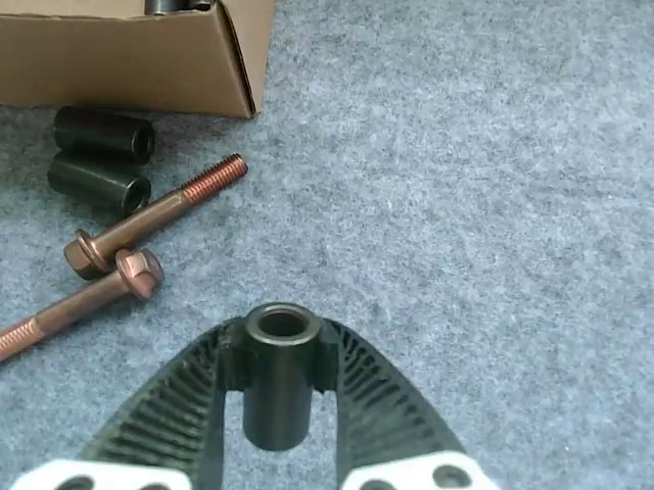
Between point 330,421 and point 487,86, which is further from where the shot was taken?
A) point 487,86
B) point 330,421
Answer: A) point 487,86
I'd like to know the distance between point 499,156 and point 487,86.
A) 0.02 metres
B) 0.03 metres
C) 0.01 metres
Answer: B) 0.03 metres
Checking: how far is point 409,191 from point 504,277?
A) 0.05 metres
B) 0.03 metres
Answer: A) 0.05 metres
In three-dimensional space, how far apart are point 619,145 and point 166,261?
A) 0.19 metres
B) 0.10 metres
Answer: A) 0.19 metres
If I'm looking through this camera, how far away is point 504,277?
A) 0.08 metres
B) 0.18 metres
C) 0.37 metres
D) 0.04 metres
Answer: B) 0.18 metres
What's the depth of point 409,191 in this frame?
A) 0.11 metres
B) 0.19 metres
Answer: B) 0.19 metres
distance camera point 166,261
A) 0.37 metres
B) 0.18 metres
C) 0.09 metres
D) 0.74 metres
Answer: B) 0.18 metres
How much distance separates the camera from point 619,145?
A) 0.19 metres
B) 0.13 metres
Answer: A) 0.19 metres
